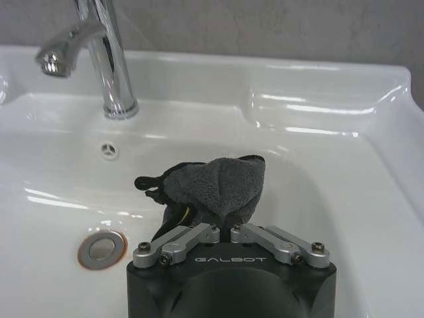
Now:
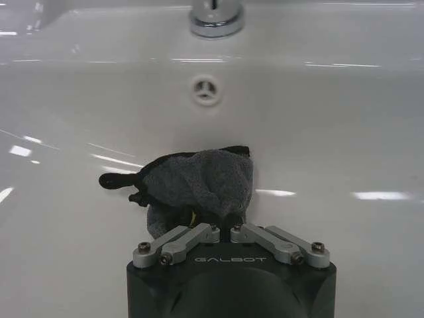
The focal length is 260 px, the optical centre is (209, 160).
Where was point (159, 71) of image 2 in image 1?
[81, 137]
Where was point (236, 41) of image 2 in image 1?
[130, 122]
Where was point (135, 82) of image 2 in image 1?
[65, 143]
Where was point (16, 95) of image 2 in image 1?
out of view
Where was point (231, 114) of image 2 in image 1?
[126, 165]
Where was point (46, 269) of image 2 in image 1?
out of view
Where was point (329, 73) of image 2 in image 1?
[179, 143]
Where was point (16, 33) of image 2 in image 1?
out of view
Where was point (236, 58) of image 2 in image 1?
[128, 132]
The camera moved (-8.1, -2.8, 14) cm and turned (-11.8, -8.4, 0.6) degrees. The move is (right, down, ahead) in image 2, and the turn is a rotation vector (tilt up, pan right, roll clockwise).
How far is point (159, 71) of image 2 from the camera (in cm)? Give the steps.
In image 1: (81, 137)
Lens distortion: small
With the camera's turn undone = (81, 137) rotated by (11.8, 8.4, -0.6) degrees = (121, 85)
Disparity in x = 121 − 159 = -38 px
Pixels from centre = 121 − 209 = -88 px
Depth = (focal length × move right − pixels from centre × move ahead) ÷ disparity = (260 × (-8.1) − (-88) × 14) ÷ (-38) = (-2106 − (-1232)) ÷ (-38) = -874 ÷ (-38) = 23.0 cm
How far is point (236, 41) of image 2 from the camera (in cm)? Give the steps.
In image 1: (130, 122)
Lens distortion: small
With the camera's turn undone = (130, 122) rotated by (11.8, 8.4, -0.6) degrees = (167, 68)
Disparity in x = 167 − 236 = -69 px
Pixels from centre = 167 − 209 = -42 px
Depth = (focal length × move right − pixels from centre × move ahead) ÷ disparity = (260 × (-8.1) − (-42) × 14) ÷ (-69) = (-2106 − (-588)) ÷ (-69) = -1518 ÷ (-69) = 22.0 cm
